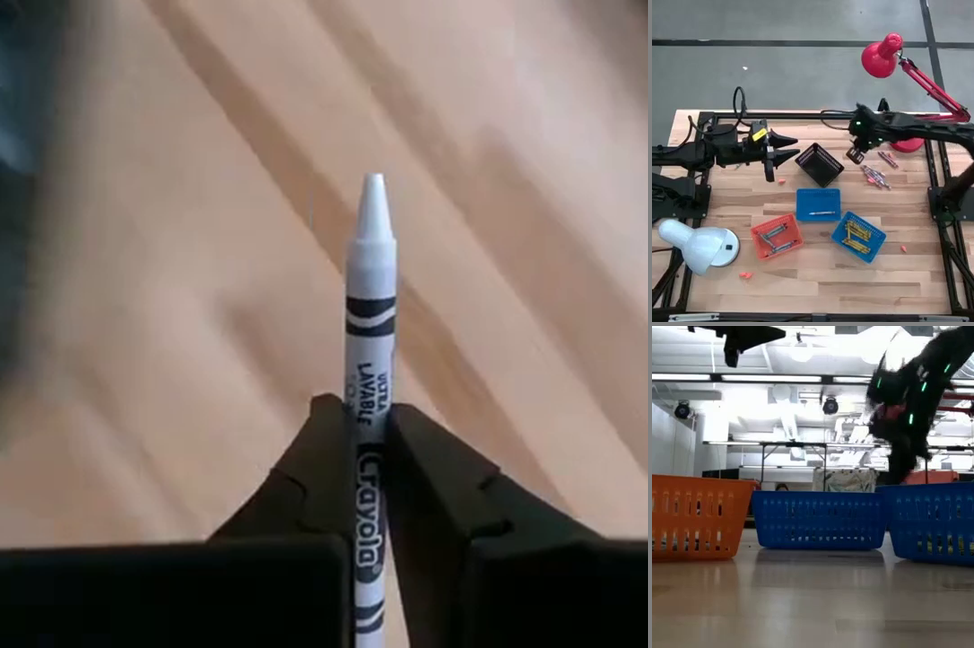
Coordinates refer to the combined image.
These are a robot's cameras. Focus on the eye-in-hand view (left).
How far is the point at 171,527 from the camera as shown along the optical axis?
0.189 m

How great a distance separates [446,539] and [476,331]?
0.138 meters

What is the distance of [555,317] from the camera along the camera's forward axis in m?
0.197

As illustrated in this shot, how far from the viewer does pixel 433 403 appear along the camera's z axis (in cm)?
19.4

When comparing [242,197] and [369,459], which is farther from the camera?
[242,197]

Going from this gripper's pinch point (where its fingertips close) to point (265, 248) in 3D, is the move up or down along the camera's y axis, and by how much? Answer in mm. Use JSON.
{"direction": "up", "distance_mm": 43}

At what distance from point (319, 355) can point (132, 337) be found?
6.2cm

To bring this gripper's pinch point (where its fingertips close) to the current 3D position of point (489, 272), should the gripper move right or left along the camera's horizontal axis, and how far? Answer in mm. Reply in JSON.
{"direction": "right", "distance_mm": 45}

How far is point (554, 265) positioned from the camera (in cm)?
19.8

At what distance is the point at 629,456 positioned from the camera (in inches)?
7.72

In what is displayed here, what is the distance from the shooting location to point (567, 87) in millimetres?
200

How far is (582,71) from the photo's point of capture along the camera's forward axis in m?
0.201

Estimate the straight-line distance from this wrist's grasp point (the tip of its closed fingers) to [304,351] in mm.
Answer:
86

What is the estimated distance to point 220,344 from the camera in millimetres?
192

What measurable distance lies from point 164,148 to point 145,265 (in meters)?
0.040

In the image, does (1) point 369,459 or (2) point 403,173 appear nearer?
(1) point 369,459

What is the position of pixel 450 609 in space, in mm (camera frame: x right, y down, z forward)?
(14, 32, 64)

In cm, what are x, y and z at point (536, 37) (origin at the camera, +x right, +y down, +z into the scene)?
(7.4, -10.0, 20.1)

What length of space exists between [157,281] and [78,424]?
0.173 ft

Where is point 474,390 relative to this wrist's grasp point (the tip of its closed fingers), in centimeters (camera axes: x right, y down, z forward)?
(4.0, 0.4, 8.6)

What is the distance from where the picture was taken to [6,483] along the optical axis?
187mm

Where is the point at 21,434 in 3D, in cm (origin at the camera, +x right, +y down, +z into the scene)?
(-9.8, 3.6, 18.8)

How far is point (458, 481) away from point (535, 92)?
6.76 inches

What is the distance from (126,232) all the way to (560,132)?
151 mm

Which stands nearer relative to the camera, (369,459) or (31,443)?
(369,459)
